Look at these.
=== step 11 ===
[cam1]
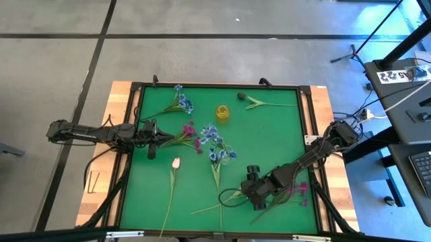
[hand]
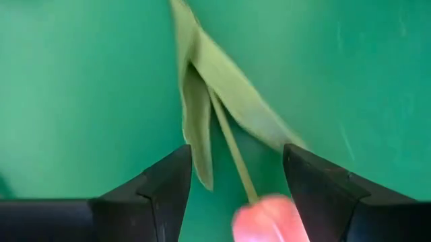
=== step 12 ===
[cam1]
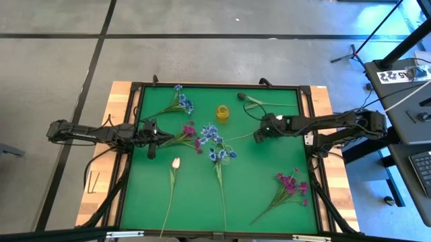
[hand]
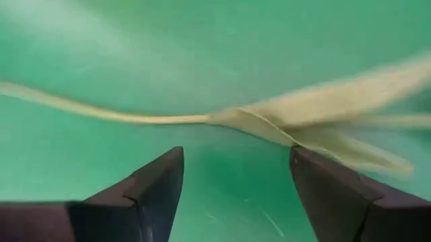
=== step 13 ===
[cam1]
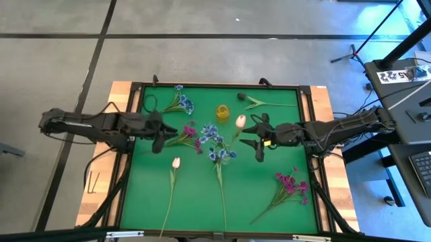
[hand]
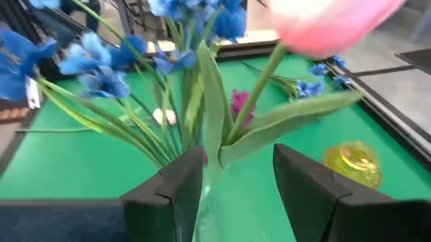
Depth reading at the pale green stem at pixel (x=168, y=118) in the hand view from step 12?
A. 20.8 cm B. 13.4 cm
B. 13.4 cm
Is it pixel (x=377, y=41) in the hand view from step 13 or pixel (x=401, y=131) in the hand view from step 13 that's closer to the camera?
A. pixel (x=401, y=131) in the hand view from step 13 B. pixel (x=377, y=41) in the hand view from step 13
A. pixel (x=401, y=131) in the hand view from step 13
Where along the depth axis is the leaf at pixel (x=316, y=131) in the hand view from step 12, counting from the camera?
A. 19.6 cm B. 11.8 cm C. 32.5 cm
B. 11.8 cm
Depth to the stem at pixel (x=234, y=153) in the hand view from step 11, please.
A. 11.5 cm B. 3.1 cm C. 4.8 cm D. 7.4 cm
A. 11.5 cm
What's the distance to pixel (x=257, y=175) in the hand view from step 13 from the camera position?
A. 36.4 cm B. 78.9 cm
A. 36.4 cm
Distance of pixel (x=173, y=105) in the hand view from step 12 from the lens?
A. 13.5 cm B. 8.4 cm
A. 13.5 cm
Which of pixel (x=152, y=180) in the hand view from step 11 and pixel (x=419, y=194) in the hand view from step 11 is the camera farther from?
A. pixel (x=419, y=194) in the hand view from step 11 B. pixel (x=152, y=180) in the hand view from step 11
A. pixel (x=419, y=194) in the hand view from step 11
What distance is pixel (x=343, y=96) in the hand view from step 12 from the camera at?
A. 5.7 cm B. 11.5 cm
B. 11.5 cm
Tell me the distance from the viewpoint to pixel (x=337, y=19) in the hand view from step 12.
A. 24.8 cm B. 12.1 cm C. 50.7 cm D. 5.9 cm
B. 12.1 cm
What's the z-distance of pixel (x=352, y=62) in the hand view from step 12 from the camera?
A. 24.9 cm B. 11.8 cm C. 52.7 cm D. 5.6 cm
B. 11.8 cm
